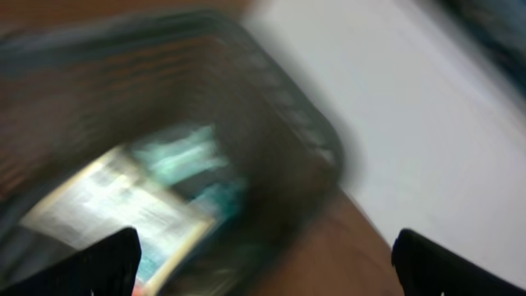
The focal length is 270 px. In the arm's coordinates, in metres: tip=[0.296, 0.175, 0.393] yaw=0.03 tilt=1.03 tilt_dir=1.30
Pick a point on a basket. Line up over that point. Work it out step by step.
Basket: pixel (113, 78)
Spot straight below the gripper: (149, 278)
Error right in the image ≈ -0.094 m
Error up in the image ≈ 0.188 m
Image right, in the arm's axes = (cos(yaw), sin(yaw)) = (cos(0.03), sin(0.03)) = (1.000, 0.030)
Image up, in the arm's axes = (-sin(yaw), cos(yaw)) = (-0.030, 1.000)
Move = error right * image right + error up * image up = -0.094 * (1.000, 0.030) + 0.188 * (-0.030, 1.000) = (-0.100, 0.185) m
Goal = tip + move = (0.296, 0.175) + (-0.100, 0.185) = (0.196, 0.360) m
Length of the move = sqrt((-0.100)^2 + 0.185^2) = 0.210 m
Lined up before moving (within 0.02 m)? 0.210 >= 0.02, so no
